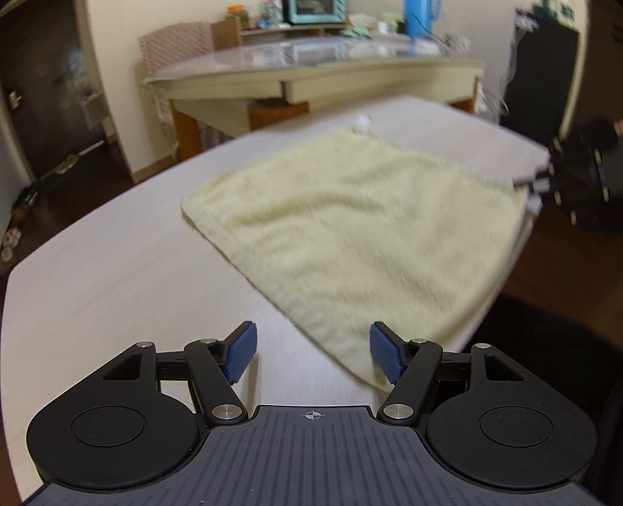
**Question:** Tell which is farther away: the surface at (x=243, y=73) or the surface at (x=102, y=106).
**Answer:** the surface at (x=102, y=106)

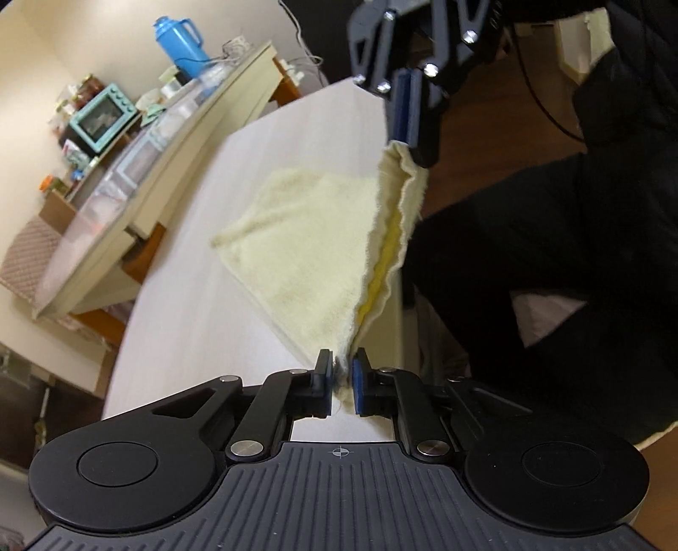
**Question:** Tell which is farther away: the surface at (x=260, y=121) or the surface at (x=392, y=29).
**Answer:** the surface at (x=260, y=121)

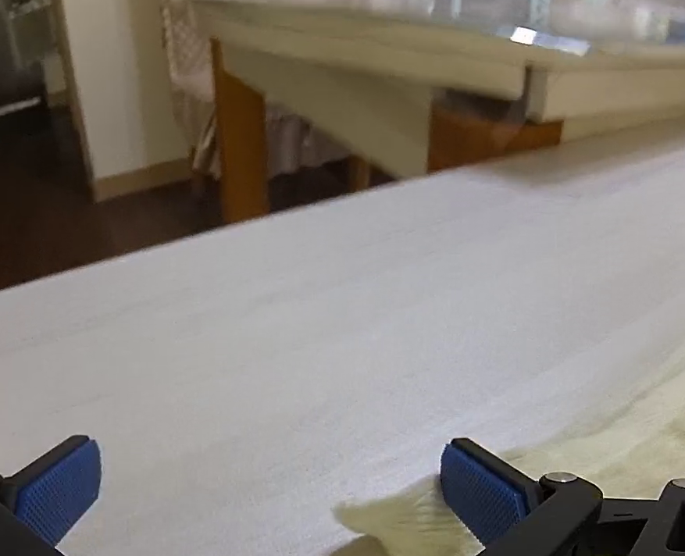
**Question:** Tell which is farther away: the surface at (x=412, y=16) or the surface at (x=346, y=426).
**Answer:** the surface at (x=412, y=16)

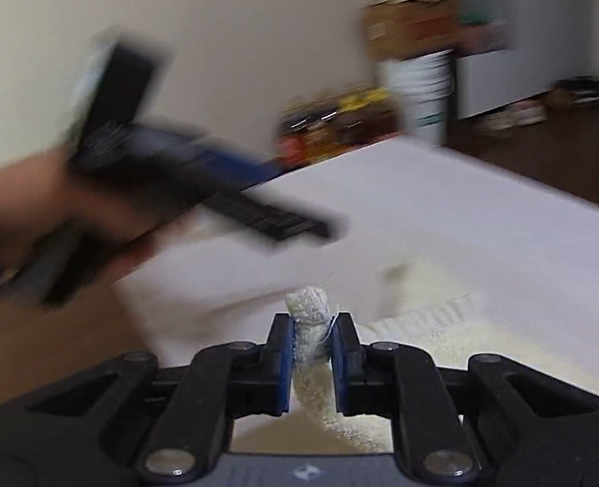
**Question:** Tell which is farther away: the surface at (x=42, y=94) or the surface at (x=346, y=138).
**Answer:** the surface at (x=346, y=138)

